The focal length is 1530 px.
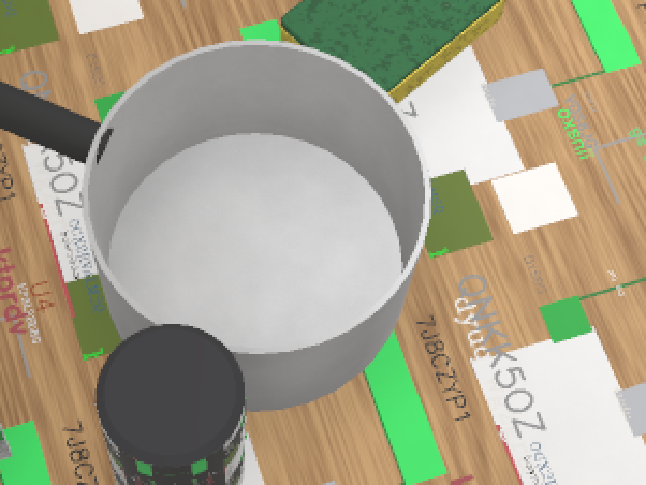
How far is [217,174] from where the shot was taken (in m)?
0.849

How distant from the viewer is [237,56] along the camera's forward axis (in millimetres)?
787

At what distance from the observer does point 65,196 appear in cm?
84.4

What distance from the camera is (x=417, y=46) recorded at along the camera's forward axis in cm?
85.6

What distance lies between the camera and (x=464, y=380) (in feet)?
2.662

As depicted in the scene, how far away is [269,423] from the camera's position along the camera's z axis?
797 mm

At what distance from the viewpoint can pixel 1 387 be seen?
798 millimetres

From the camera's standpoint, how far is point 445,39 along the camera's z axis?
2.818 feet

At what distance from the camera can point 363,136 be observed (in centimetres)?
81.7
